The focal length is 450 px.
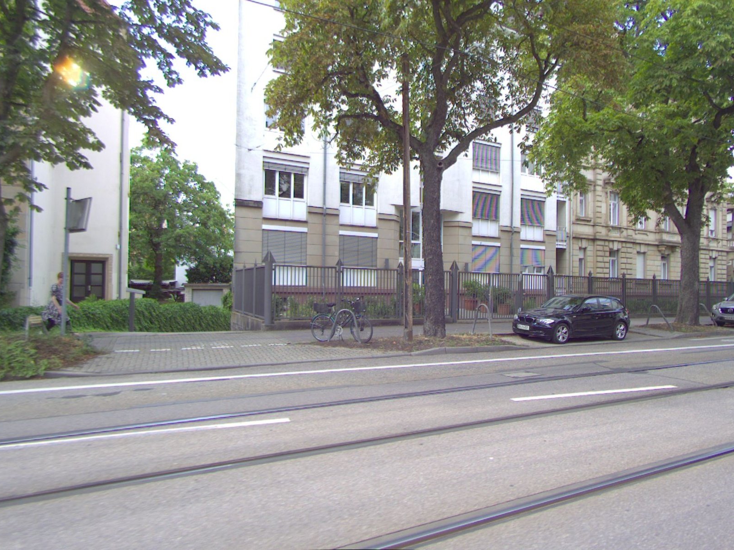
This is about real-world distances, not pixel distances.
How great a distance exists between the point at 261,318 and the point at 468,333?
6565 mm

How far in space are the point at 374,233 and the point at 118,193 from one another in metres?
14.6

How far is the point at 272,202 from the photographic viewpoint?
2071 centimetres

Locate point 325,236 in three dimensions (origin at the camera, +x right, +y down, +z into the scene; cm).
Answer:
(-198, -179, 2172)

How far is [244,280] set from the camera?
17262mm

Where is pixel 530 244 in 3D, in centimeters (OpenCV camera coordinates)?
(1013, -182, 2807)

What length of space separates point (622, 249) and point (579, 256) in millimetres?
3969

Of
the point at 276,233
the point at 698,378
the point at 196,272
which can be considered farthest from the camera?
the point at 196,272

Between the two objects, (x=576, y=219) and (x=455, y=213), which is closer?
(x=455, y=213)

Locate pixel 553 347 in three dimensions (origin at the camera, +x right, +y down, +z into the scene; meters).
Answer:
(4.67, 1.74, 11.31)

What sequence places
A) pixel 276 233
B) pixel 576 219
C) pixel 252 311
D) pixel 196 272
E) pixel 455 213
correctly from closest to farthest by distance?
pixel 252 311
pixel 276 233
pixel 455 213
pixel 576 219
pixel 196 272

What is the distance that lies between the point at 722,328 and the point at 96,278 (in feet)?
91.9

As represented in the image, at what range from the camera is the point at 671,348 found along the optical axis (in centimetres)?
1080

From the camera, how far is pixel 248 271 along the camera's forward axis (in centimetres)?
1674

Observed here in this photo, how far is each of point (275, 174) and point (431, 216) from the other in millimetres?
10746

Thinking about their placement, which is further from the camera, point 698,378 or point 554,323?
point 554,323

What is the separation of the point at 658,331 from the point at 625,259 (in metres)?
18.3

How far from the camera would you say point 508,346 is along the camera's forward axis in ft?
38.1

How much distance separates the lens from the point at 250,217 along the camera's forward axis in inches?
790

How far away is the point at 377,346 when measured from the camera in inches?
433

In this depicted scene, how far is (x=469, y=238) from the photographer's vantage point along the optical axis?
2581 centimetres

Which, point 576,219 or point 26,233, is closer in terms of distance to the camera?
point 26,233

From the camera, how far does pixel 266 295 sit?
1438 cm
